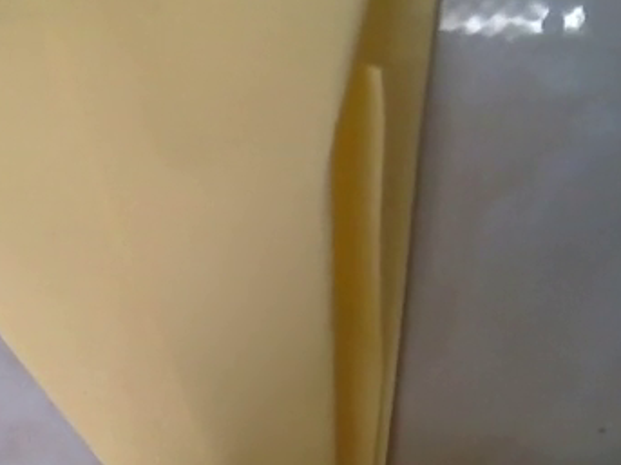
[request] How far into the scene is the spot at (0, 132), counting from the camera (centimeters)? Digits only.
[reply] 8.4
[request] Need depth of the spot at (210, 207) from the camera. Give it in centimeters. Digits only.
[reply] 7.4
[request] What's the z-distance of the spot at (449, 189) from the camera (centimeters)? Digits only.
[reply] 6.4
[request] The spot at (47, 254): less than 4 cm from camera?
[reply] No
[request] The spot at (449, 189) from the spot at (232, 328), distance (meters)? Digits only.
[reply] 0.028
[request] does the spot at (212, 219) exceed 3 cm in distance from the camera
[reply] Yes
